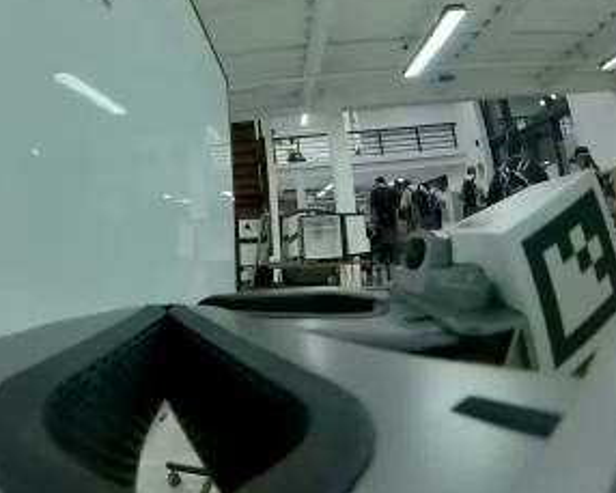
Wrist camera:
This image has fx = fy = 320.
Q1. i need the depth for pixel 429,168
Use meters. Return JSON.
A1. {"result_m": 5.25}

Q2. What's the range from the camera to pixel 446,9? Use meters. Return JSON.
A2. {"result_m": 2.06}

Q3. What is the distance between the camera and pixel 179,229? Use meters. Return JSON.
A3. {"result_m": 0.56}

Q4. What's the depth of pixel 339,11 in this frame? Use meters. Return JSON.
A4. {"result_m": 2.18}

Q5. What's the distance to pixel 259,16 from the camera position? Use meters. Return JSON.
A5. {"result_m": 2.07}

